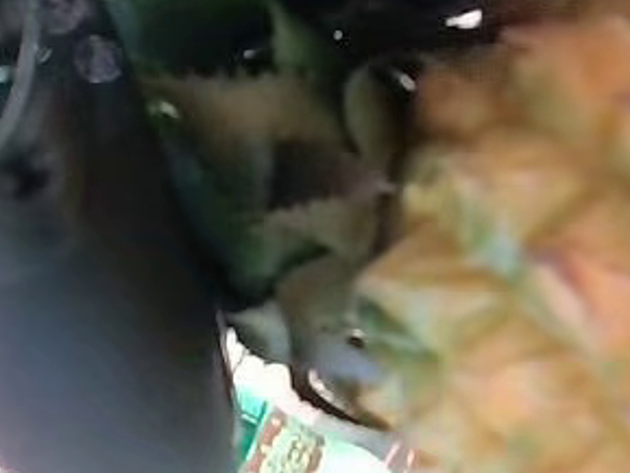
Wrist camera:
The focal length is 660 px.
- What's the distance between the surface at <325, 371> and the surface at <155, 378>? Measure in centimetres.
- roughly 2.1 centimetres
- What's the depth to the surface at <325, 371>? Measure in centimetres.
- About 8.3 centimetres from the camera.
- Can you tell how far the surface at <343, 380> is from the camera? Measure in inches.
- 3.3 inches, roughly.
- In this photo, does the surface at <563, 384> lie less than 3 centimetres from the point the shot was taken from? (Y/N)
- N
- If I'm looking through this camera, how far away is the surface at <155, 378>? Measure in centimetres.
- Maybe 7.5 centimetres.
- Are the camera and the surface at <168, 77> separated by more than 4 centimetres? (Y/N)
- Y
